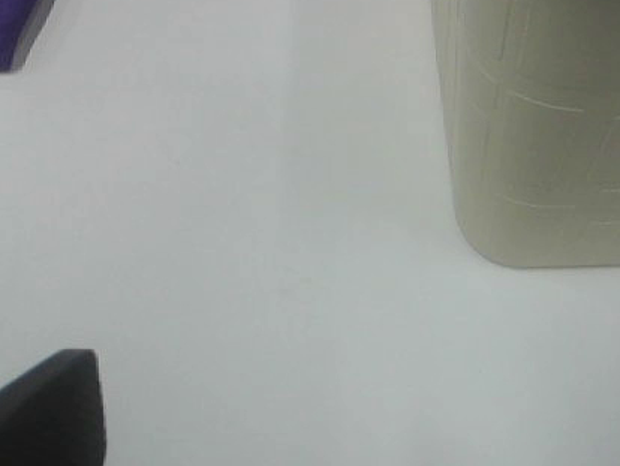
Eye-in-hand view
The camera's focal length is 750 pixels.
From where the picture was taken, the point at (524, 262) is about 36.5cm away.
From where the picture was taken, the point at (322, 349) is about 35.8cm away.
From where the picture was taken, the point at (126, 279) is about 38.5cm away.
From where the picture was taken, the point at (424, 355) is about 35.3cm away.
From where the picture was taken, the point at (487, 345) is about 35.3cm away.
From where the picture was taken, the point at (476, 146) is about 30.3cm away.
